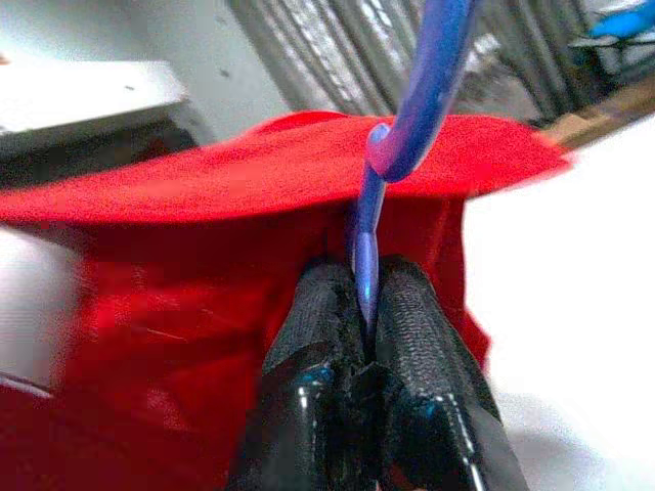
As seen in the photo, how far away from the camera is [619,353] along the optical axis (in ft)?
1.015

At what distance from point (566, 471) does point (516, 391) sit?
0.278 feet

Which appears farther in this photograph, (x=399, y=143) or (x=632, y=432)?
(x=632, y=432)

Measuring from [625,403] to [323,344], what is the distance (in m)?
0.301

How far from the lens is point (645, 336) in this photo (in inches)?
12.27

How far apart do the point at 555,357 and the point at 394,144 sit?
352mm

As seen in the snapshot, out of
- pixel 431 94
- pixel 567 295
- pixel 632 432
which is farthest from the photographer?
pixel 567 295

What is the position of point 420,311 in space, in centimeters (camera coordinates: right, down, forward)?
(1.5, 1.2, 6.8)

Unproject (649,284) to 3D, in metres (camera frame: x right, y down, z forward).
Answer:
(0.280, 0.039, 0.357)

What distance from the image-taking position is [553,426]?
0.285 metres

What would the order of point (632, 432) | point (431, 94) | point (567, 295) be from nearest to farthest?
point (431, 94), point (632, 432), point (567, 295)

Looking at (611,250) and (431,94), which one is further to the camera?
(611,250)

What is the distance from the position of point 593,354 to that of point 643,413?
2.68 inches

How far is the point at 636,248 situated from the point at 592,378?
0.605 feet

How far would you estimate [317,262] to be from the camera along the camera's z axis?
0.082m

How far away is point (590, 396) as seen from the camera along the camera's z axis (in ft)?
0.951

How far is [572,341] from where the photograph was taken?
0.348 m

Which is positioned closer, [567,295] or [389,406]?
[389,406]

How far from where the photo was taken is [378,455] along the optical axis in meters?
0.061

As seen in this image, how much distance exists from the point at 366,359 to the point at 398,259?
0.022m

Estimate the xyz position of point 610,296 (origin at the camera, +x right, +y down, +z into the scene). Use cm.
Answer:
(25.7, 5.0, 37.2)

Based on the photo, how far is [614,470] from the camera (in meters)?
0.237

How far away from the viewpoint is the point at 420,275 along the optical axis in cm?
7.7
